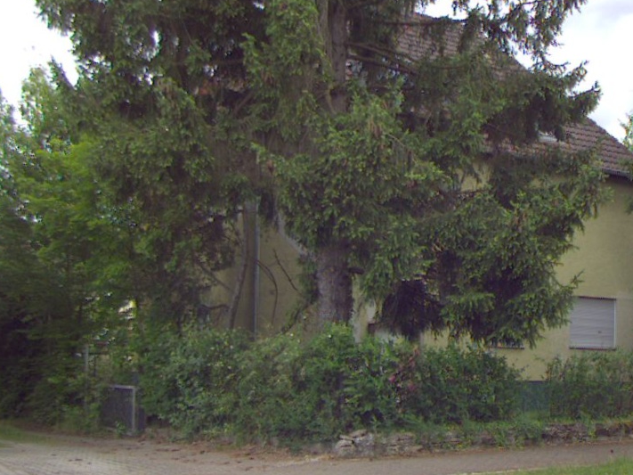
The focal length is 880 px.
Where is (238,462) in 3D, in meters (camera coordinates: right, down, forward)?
(-1.05, 2.89, 11.63)

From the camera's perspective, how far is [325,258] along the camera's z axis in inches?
569

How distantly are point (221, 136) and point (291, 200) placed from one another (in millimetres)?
3194

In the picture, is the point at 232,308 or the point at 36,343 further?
the point at 36,343

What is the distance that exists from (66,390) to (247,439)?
1098 centimetres

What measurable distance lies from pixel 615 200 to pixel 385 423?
15.6 metres

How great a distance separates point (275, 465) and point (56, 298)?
47.1 ft

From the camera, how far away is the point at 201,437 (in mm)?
15038

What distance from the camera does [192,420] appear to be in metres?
16.2

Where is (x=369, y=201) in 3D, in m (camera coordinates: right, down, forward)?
(0.83, -0.50, 13.36)

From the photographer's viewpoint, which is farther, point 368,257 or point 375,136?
point 368,257

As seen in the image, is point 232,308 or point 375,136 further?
point 232,308

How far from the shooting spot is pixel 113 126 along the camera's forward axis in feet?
45.8

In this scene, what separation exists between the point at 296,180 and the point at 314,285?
3.37m

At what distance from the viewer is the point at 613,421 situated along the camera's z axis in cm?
1434

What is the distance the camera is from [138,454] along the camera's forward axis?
1247 cm

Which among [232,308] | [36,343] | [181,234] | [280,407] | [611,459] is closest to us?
[611,459]

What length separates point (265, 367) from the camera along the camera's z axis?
46.1 feet

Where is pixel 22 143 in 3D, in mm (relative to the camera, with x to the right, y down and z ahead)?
(-7281, -2196, 23044)

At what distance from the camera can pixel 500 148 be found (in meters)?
15.5

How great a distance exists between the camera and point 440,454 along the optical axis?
1174cm

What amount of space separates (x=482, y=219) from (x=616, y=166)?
42.8 feet

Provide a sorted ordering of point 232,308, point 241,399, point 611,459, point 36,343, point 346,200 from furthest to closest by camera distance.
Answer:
point 36,343 > point 232,308 > point 241,399 > point 346,200 > point 611,459
